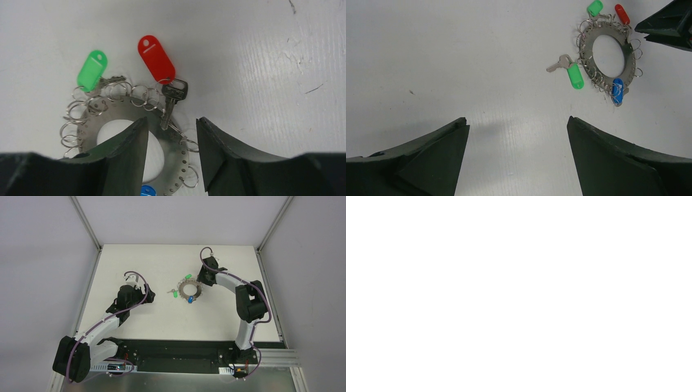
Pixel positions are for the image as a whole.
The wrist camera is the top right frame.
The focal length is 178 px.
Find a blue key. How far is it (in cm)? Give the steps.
Pixel: (617, 90)
Edges: (617, 78), (617, 106)
Span in pixels = 106 - 78 = 28 px
Physical span ≈ 5.2 cm
Depth = focal length * physical span / span in pixels = 178 * 5.2 / 28 = 33.1 cm
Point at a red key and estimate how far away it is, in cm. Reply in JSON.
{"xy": [621, 14], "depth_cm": 35.6}
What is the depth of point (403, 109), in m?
0.203
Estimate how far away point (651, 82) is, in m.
0.366
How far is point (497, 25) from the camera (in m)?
0.261
